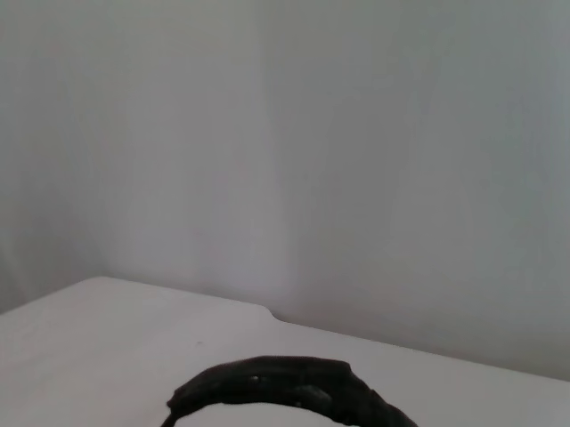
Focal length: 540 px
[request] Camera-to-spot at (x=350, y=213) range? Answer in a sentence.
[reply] It's about 21.3 inches away.
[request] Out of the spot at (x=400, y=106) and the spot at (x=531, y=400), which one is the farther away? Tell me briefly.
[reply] Looks like the spot at (x=400, y=106).
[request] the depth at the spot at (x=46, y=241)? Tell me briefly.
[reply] 39.0 inches, roughly.
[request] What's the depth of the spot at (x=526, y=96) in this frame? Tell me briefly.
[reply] Somewhere near 15.8 inches.
